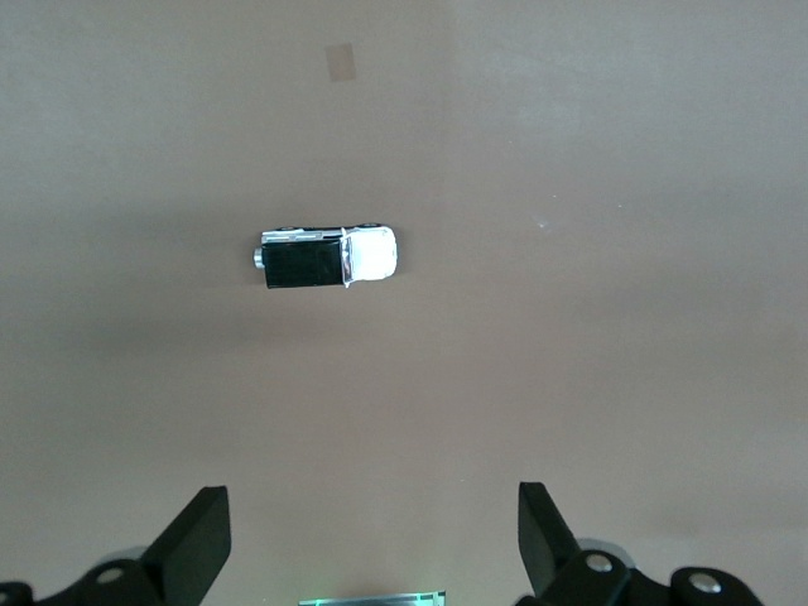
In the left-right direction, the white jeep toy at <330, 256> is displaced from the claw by 0.062 meters to the left.
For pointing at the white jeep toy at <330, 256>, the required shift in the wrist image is up.
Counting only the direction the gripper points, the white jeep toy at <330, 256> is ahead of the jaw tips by 0.294 meters.
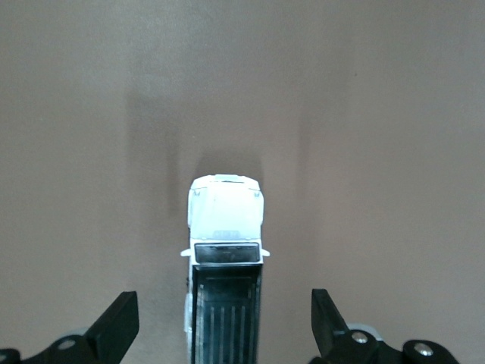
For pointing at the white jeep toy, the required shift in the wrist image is up.
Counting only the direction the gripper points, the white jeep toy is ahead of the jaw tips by 0.014 meters.
